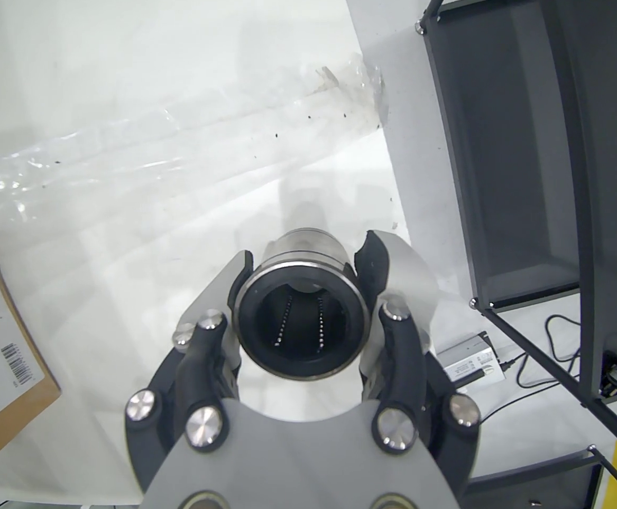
Prompt: How far away from the viewer does the spot at (x=139, y=105) sit?
1: 0.285 m
2: 0.139 m
3: 0.068 m
Response: 2

Prompt: Find the depth of the spot at (x=478, y=167).
1: 0.455 m
2: 0.320 m
3: 0.225 m
4: 0.647 m
Response: 4

Prompt: What's the camera's distance to the spot at (x=477, y=68)?
1: 0.098 m
2: 0.321 m
3: 0.177 m
4: 0.580 m
Response: 4

Prompt: Give an estimate of the distance between the spot at (x=144, y=54) and the spot at (x=137, y=379).
1: 0.227 m
2: 0.113 m
3: 0.056 m
Response: 1

Prompt: At what distance from the camera does the spot at (x=144, y=54) appear?
1: 0.283 m
2: 0.089 m
3: 0.193 m
4: 0.131 m
Response: 4

Prompt: Depth reading at the spot at (x=491, y=496)?
1: 0.502 m
2: 0.899 m
Response: 2

Prompt: Does the spot at (x=199, y=27) appear deeper in the image than the spot at (x=137, y=379)?
1: No
2: Yes
Response: 1

